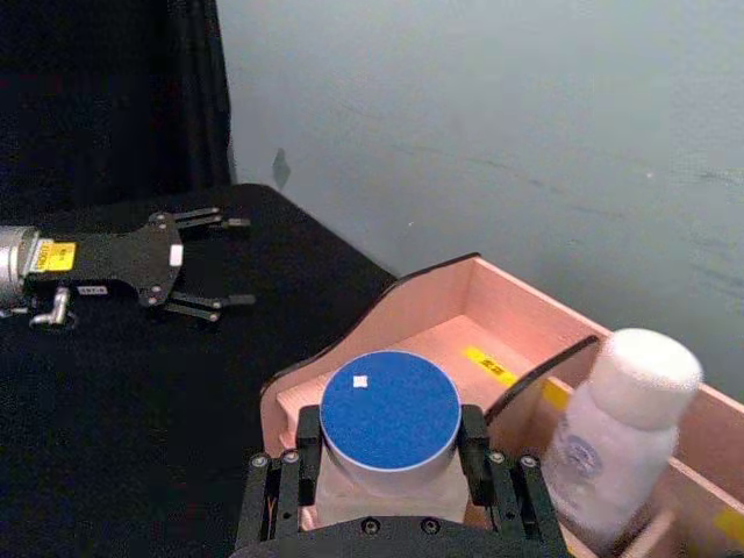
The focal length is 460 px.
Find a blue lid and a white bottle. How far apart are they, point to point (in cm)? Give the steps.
Blue lid: at (393, 421), depth ≈ 14.4 cm
White bottle: at (613, 442), depth ≈ 18.4 cm
Offset across the image ≈ 9.4 cm
Depth offset = 18.4 - 14.4 = 4.0 cm
Distance = √(offset across the image² + depth offset²) = √(9.4² + 4.0²) = 10.2 cm
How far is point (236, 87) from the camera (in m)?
0.850
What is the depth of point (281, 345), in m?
0.465
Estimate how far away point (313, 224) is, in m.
0.714
